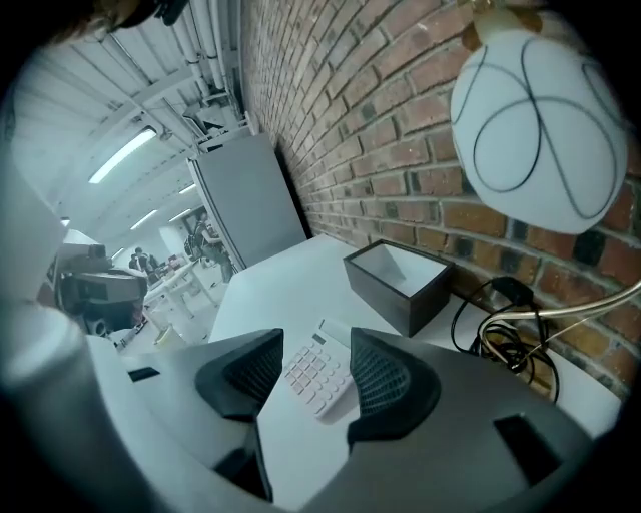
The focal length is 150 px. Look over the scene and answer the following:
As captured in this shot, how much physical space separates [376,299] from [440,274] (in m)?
0.125

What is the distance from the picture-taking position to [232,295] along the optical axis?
23.61 inches

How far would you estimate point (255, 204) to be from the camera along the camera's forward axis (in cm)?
92.5

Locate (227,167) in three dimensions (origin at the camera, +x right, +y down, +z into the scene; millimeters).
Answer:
(-570, -537, 799)

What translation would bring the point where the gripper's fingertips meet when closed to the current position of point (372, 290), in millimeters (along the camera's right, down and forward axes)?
(110, 18, 174)

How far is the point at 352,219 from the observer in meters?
0.547

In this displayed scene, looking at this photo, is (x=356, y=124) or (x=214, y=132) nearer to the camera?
(x=356, y=124)

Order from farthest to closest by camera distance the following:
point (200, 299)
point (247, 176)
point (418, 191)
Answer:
point (200, 299) > point (247, 176) > point (418, 191)

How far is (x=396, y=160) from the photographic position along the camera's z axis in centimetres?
26.4

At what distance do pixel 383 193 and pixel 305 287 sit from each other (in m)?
0.352

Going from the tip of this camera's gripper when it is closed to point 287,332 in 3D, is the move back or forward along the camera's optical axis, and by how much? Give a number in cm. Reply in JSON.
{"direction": "forward", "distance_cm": 22.9}

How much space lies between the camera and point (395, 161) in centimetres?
26.8

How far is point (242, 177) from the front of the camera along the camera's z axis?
2.792 feet

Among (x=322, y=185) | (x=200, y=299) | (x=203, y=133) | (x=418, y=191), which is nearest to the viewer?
(x=418, y=191)

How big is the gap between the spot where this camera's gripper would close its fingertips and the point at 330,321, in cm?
20.0

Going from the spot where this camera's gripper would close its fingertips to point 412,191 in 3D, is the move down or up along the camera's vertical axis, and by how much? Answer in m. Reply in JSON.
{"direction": "up", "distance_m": 0.177}

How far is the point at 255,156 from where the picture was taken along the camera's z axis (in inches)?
33.22

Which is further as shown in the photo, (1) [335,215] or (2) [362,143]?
(1) [335,215]

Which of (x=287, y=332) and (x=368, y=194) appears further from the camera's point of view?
(x=368, y=194)

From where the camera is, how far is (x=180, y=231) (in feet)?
9.182

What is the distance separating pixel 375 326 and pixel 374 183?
1.099ft

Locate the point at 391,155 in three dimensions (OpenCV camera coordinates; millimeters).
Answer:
(151, -204, 268)

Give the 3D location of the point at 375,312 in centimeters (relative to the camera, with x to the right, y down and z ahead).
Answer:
(12.1, 12.7, 30.4)

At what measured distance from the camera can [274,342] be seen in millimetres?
83

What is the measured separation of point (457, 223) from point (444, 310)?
165mm

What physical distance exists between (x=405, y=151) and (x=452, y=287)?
0.289 meters

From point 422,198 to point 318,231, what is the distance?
2.558ft
